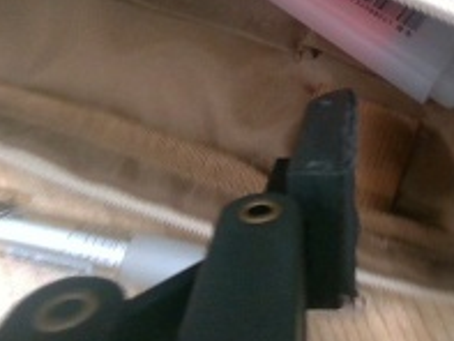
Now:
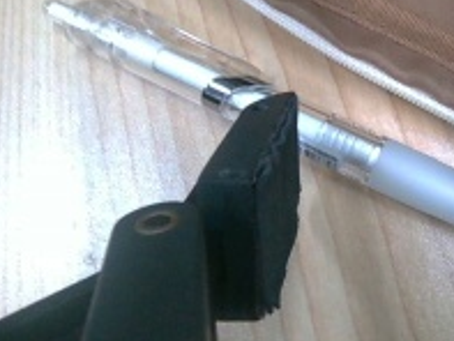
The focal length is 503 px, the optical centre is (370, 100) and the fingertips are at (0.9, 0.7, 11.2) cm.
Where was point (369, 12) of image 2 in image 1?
[106, 134]
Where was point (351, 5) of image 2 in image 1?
[88, 130]
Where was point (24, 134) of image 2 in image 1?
out of view
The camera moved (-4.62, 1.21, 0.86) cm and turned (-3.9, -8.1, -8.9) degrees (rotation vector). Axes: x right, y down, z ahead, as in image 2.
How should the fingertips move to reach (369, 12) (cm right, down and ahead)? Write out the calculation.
Match in image 1: (106, 134)
Lens distortion: small
With the camera's turn undone = (106, 134) rotated by (3.9, 8.1, 8.9) degrees = (191, 65)
Parallax in x = 191 − 369 = -178 px
Pixels from centre = 191 − 370 = -179 px
Depth = (focal length × move right − pixels from centre × move ahead) ÷ parallax = (503 × (-4.62) − (-179) × 0.86) ÷ (-178) = (-2323.86 − (-153.94)) ÷ (-178) = -2169.92 ÷ (-178) = 12.2 cm
Right of the camera = (x − centre x) × depth ÷ focal length = (369 − 370) × 12.2 ÷ 503 = 0.0 cm
Down from the camera = (y − centre y) × depth ÷ focal length = (12 − 100) × 12.2 ÷ 503 = -2.1 cm
Offset = (right, down, depth) − fingertips = (0.0, -2.1, 12.2) − (0.9, 0.7, 11.2) = (-0.9, -2.8, 1.0) cm
If I closed now, would that point be between the fingertips? no
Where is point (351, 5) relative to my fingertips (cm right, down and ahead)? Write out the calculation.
Match in image 1: (88, 130)
Lens distortion: small
With the camera's turn undone = (88, 130) rotated by (3.9, 8.1, 8.9) degrees = (176, 59)
Parallax in x = 176 − 351 = -175 px
Pixels from centre = 176 − 370 = -194 px
Depth = (focal length × move right − pixels from centre × move ahead) ÷ parallax = (503 × (-4.62) − (-194) × 0.86) ÷ (-175) = (-2323.86 − (-166.84)) ÷ (-175) = -2157.02 ÷ (-175) = 12.3 cm
Right of the camera = (x − centre x) × depth ÷ focal length = (351 − 370) × 12.3 ÷ 503 = -0.5 cm
Down from the camera = (y − centre y) × depth ÷ focal length = (5 − 100) × 12.3 ÷ 503 = -2.3 cm
Offset = (right, down, depth) − fingertips = (-0.5, -2.3, 12.3) − (0.9, 0.7, 11.2) = (-1.4, -3.0, 1.1) cm
If I closed now, would that point be between the fingertips? no
